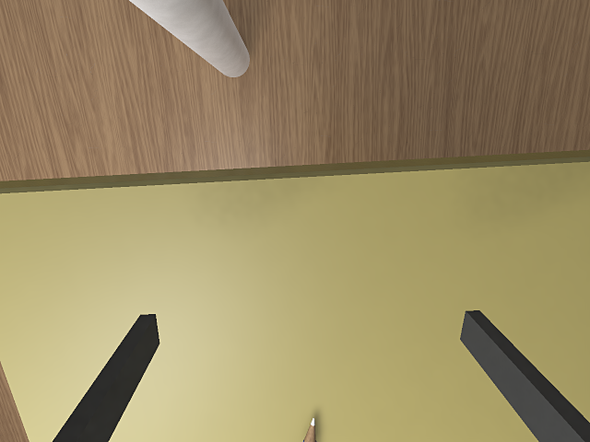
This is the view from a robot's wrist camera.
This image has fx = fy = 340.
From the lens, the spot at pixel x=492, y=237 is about 15.7 cm away.
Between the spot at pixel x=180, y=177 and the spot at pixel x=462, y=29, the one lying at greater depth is the spot at pixel x=462, y=29.
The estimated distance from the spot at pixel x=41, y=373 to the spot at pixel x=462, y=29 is 107.7 cm.
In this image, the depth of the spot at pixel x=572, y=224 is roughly 15.7 cm.
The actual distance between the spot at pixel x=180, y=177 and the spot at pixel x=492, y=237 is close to 14.6 cm.
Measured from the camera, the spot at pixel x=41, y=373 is 16.9 cm away.
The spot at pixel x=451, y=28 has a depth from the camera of 87.9 cm.
